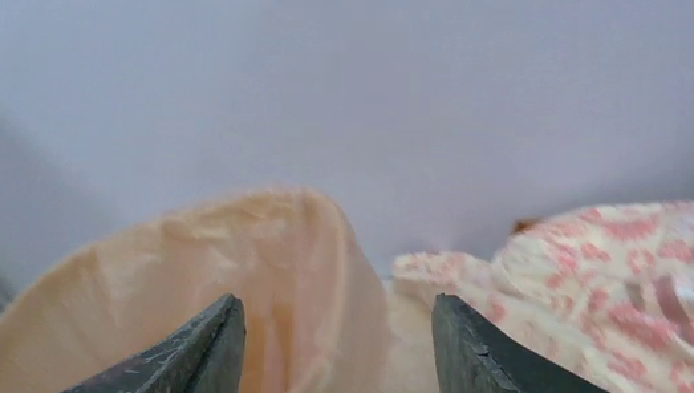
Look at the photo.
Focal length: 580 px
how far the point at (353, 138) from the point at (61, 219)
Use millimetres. 507mm
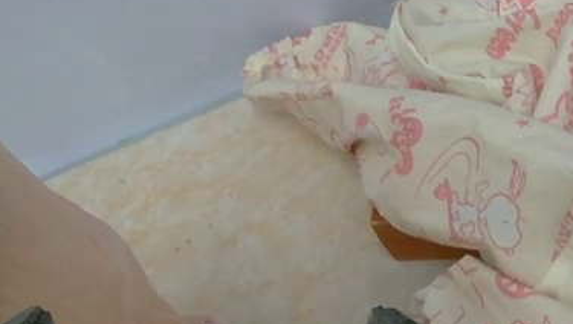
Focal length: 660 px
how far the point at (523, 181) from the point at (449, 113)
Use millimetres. 58mm
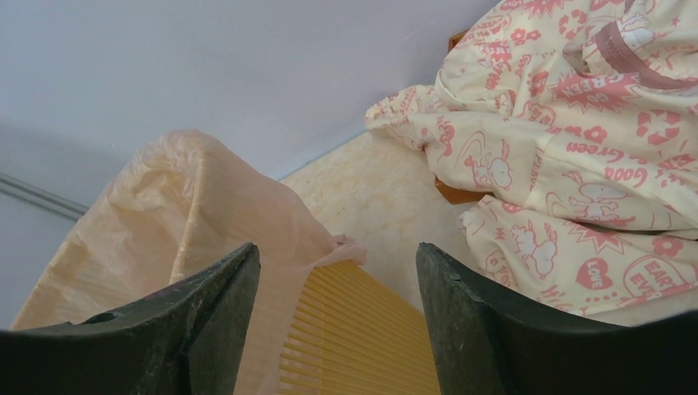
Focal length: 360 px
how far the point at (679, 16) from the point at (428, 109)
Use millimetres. 262mm
